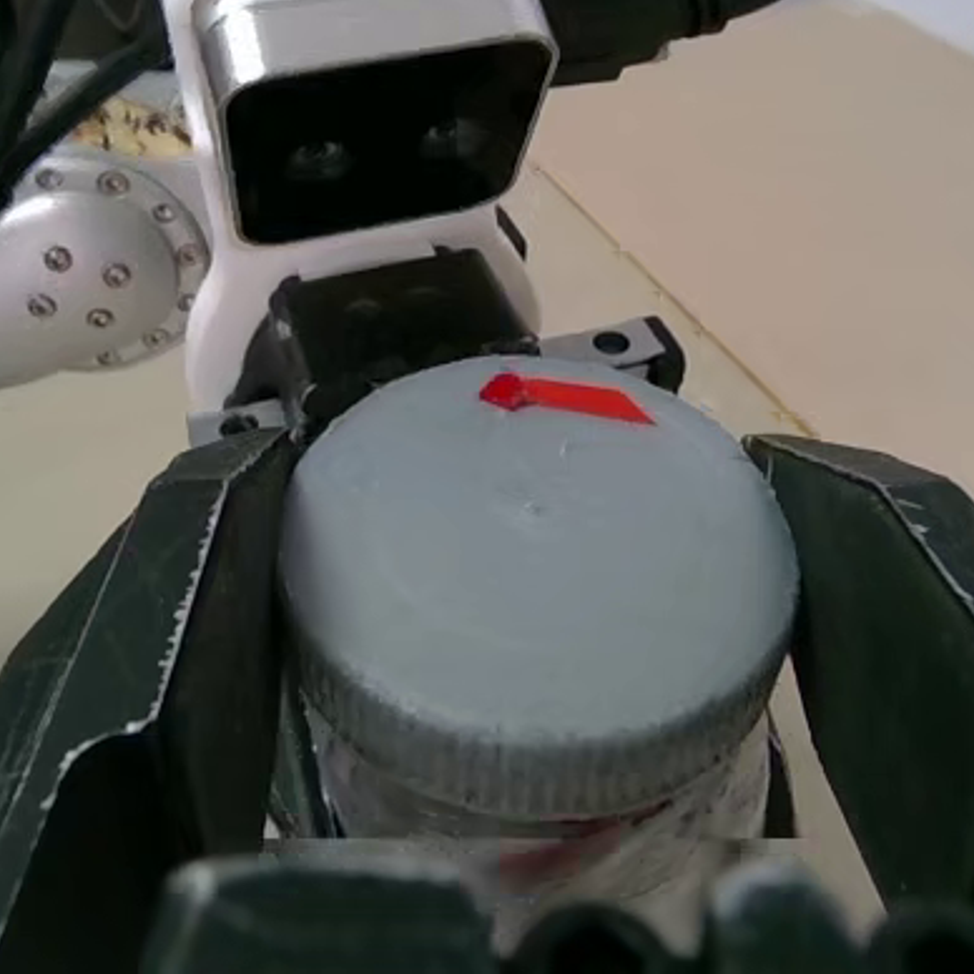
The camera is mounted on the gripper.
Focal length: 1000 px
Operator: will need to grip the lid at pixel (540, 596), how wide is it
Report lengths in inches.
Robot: Probably around 1.7 in.
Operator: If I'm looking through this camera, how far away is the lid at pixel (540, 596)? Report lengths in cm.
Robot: I'd estimate 8.3 cm.
